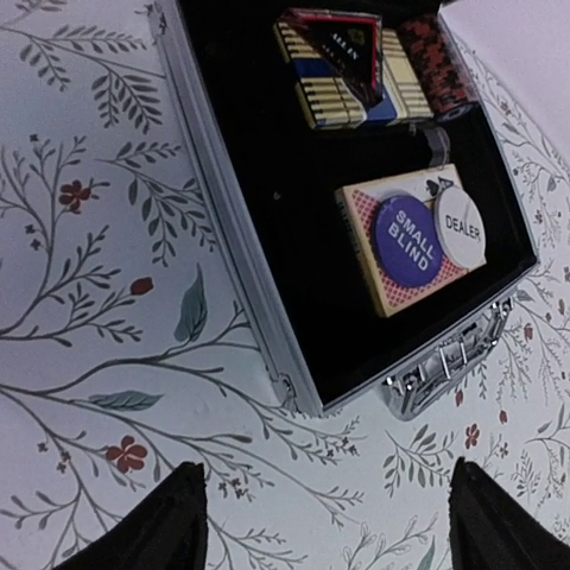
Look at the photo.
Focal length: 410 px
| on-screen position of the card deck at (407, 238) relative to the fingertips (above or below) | above |
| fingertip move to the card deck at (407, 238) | 38 millimetres right, 23 millimetres up, 120 millimetres forward |
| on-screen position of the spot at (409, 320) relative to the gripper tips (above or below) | above |
